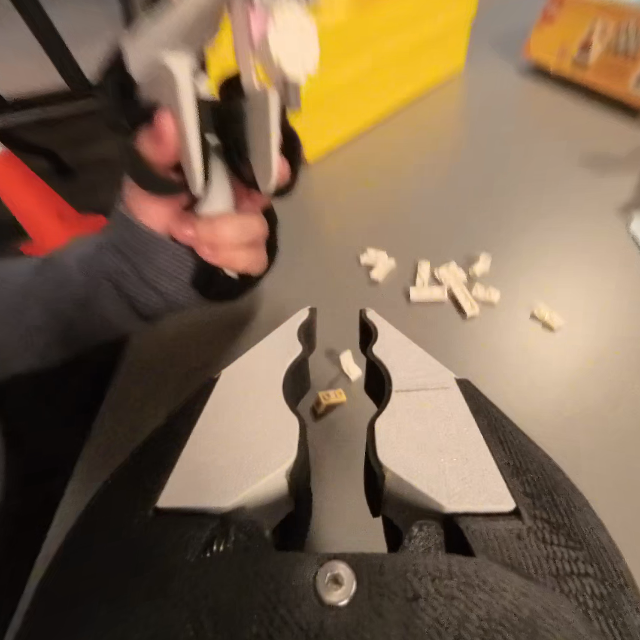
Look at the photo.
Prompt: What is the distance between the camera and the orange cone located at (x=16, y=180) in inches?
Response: 59.2 inches

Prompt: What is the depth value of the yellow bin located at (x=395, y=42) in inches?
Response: 14.2 inches

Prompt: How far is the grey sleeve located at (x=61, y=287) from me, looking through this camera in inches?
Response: 10.1 inches

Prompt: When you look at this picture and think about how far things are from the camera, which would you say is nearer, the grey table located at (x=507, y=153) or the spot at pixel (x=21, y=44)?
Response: the grey table located at (x=507, y=153)

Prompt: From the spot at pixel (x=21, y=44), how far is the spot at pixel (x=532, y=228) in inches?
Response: 140.1 inches

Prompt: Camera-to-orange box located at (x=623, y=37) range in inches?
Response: 12.6 inches

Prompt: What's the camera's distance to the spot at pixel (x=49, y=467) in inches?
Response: 12.0 inches

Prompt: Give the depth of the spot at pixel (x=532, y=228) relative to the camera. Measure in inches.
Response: 10.0 inches

